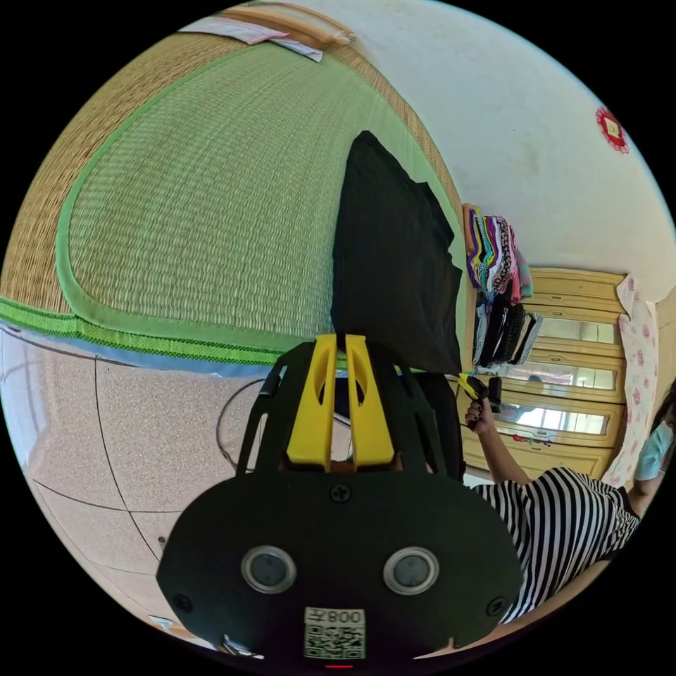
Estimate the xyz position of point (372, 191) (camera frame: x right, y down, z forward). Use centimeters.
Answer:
(5.1, -24.9, 26.0)

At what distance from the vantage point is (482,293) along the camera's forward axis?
46.43 inches

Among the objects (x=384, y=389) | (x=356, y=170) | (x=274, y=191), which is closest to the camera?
(x=384, y=389)

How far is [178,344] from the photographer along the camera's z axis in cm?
12.6

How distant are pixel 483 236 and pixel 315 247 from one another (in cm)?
110.8

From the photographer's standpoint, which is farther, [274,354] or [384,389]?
[274,354]

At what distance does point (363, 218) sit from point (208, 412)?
78.4 cm

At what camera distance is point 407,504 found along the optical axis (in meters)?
0.04

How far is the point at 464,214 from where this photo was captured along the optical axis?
865 mm

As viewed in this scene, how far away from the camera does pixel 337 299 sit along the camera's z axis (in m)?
0.24

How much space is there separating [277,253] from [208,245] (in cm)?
7.1

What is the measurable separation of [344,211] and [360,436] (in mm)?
277

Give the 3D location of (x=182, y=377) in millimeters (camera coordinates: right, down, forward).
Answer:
(-549, 109, 547)

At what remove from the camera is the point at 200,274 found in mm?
132

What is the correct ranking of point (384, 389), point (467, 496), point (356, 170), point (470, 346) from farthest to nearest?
point (470, 346)
point (356, 170)
point (384, 389)
point (467, 496)

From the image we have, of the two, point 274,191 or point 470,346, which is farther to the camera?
point 470,346

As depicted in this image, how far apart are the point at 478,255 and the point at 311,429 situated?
3.911ft

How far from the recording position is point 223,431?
0.68 meters

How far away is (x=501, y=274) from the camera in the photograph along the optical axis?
0.80 meters

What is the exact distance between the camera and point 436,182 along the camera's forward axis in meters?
0.51

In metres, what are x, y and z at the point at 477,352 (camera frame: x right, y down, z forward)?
(0.899, 0.041, 1.122)

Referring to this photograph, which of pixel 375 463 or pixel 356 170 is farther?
pixel 356 170

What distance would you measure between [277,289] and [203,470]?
2.920 feet
